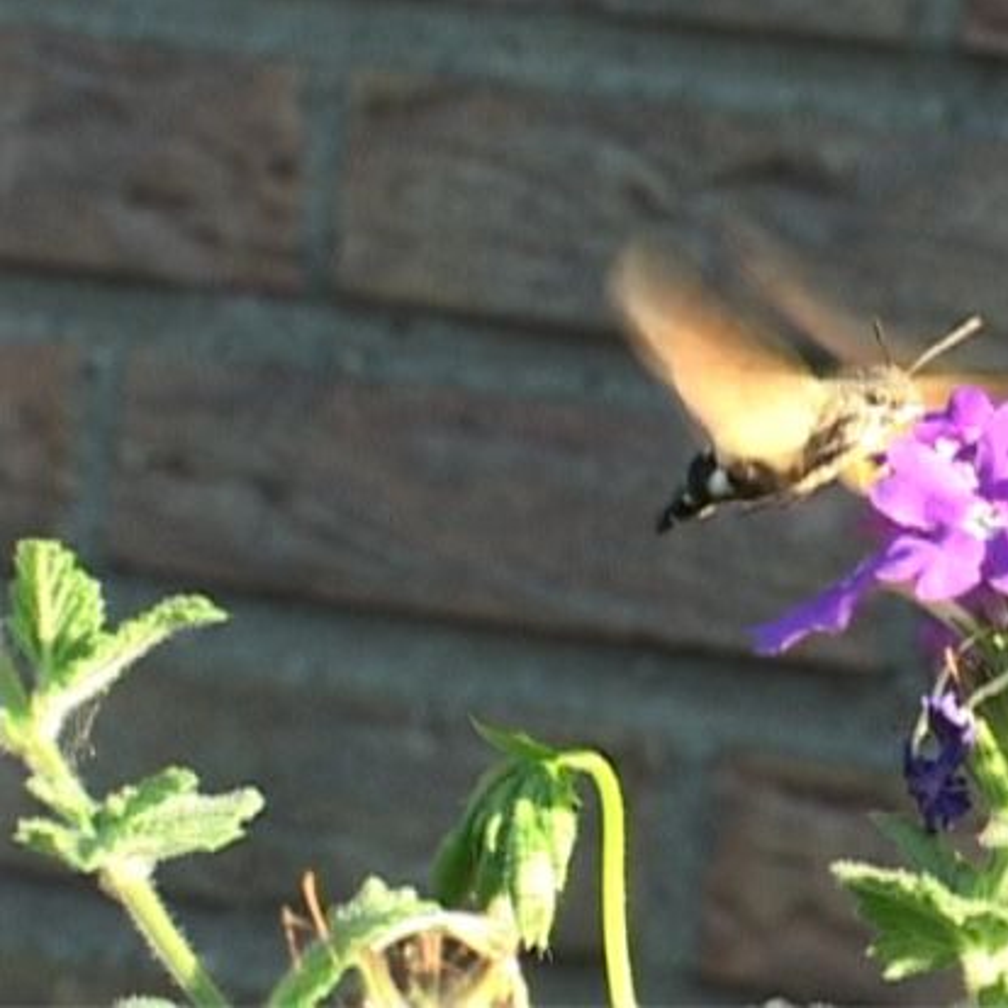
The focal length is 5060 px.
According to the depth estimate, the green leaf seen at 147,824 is 0.609 metres from the camera.
